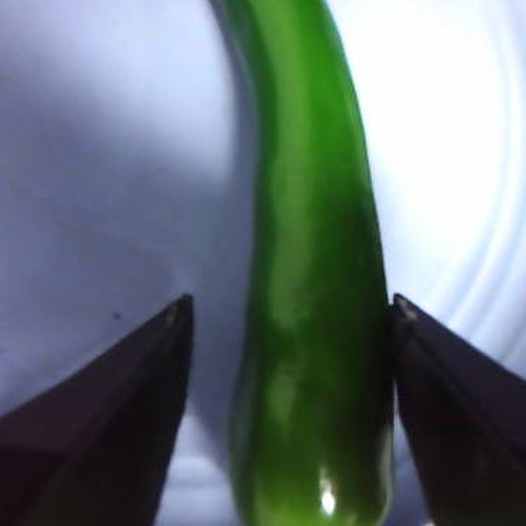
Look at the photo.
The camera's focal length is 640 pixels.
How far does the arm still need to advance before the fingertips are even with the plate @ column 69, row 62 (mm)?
approx. 95mm
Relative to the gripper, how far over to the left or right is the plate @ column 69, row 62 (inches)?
left by 2.8in
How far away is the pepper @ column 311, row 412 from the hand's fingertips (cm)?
approx. 1.9cm
